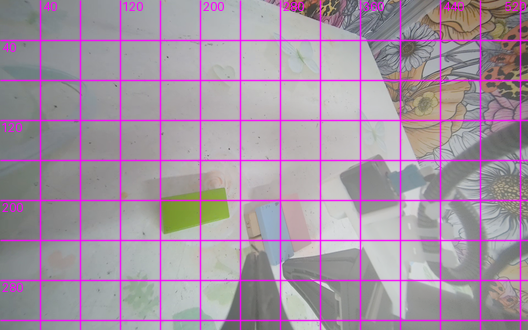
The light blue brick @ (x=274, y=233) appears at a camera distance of 8 inches.
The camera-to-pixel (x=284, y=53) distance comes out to 14 inches.
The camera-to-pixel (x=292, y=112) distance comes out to 13 inches.
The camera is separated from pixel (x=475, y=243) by 4 inches.
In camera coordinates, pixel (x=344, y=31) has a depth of 20 inches.
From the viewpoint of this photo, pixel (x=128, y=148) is 7 inches away.
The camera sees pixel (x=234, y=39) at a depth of 12 inches.
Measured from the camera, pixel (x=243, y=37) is 12 inches away.
